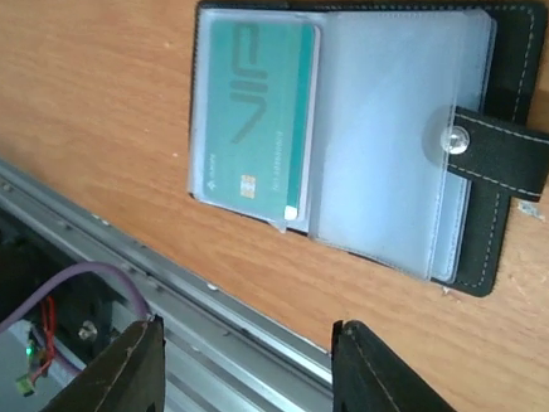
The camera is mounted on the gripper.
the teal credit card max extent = 8.8 cm.
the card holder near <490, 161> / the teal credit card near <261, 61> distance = 10.4 cm.
